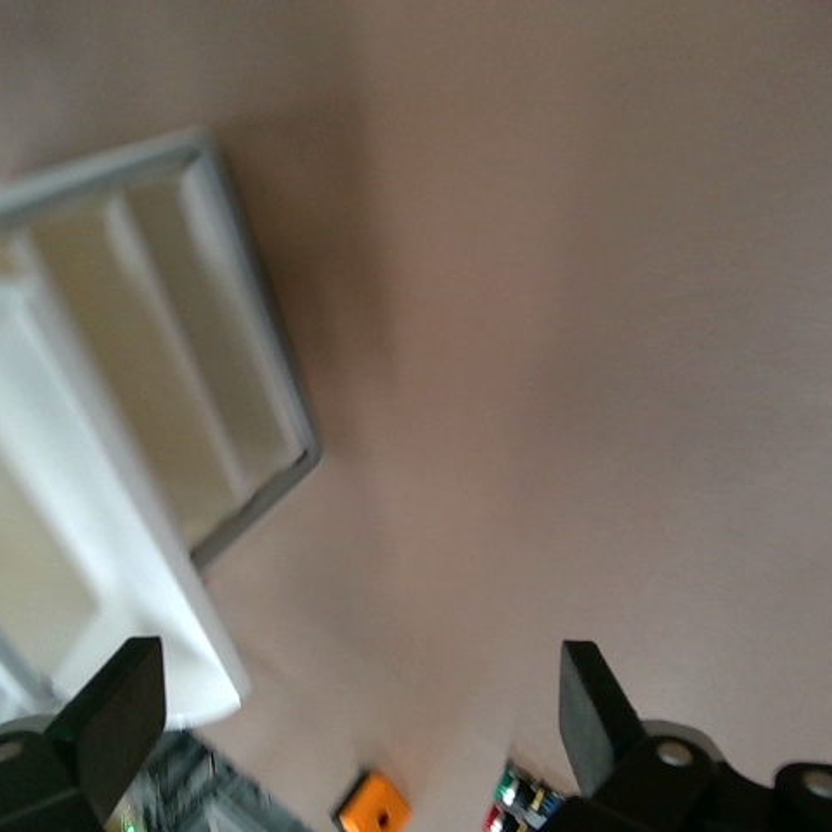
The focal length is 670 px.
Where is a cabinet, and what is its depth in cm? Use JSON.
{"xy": [104, 449], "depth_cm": 35.8}
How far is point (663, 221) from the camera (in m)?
0.326
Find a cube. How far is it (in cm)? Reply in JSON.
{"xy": [378, 801], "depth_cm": 92.0}
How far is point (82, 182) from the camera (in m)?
0.403
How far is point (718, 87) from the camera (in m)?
0.283
